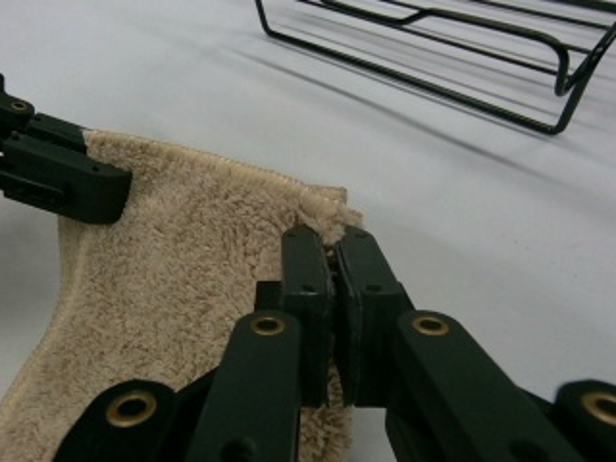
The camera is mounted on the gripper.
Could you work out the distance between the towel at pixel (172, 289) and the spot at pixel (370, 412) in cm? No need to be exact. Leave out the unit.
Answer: 8
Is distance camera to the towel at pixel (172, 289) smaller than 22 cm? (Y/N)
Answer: Y
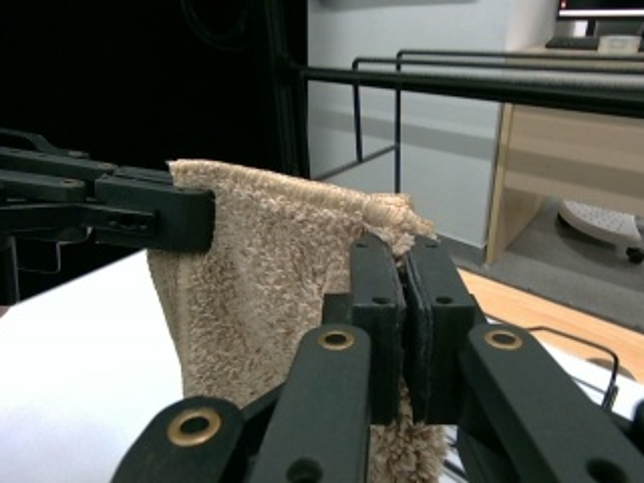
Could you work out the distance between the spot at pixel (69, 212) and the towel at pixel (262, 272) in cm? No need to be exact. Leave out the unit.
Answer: 7
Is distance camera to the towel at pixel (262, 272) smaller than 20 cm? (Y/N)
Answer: Y
